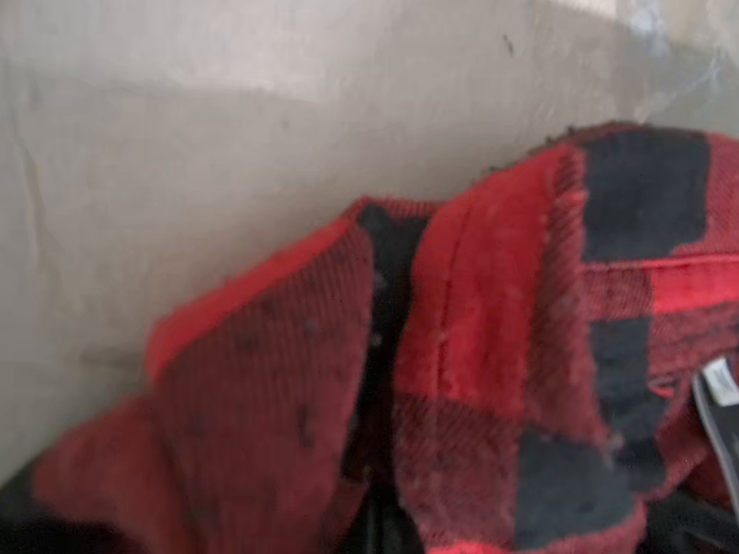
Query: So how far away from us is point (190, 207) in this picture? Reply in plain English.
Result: Point (190, 207) appears at a camera distance of 7.5 cm.
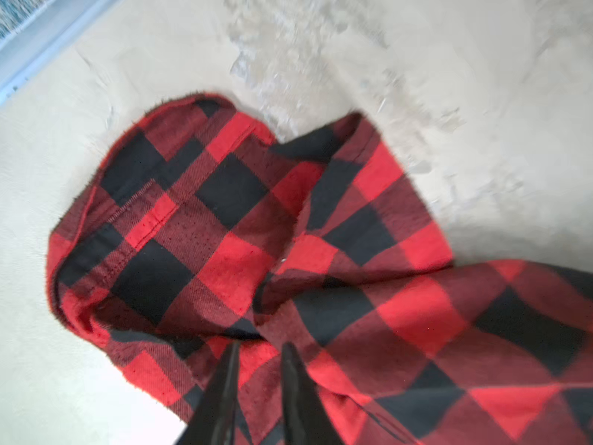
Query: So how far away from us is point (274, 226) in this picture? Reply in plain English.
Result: Point (274, 226) appears at a camera distance of 17.2 cm.
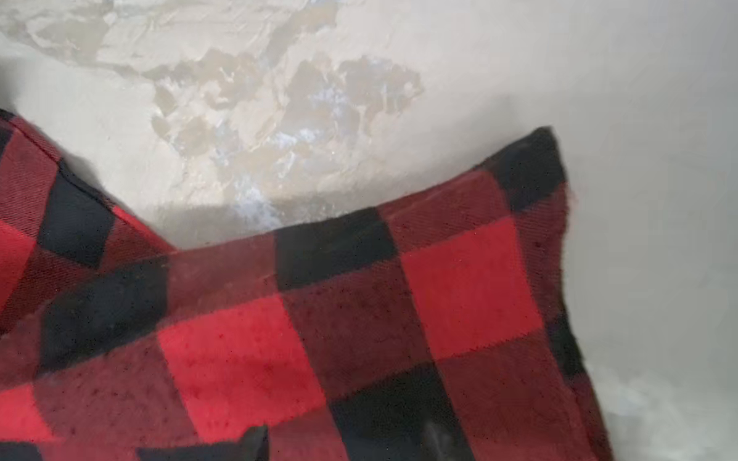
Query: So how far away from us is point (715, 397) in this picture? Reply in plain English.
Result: Point (715, 397) appears at a camera distance of 15.2 cm.
